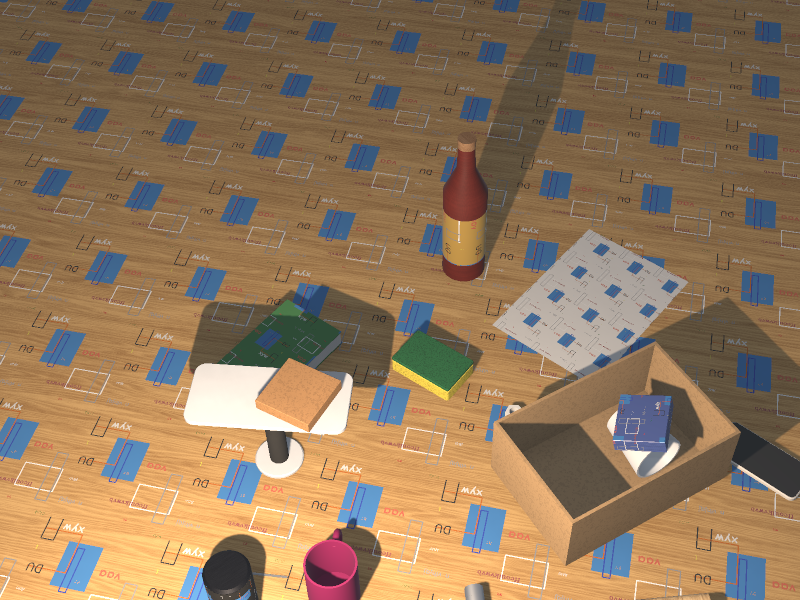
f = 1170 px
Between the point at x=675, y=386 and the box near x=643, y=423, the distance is 0.1m.
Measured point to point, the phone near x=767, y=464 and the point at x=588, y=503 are 0.3m apart.
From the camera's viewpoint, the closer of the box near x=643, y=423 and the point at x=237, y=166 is the box near x=643, y=423.
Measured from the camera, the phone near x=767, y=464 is 1.8m away.
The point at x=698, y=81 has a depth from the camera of 2.4m.
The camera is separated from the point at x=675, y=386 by 1.8m.
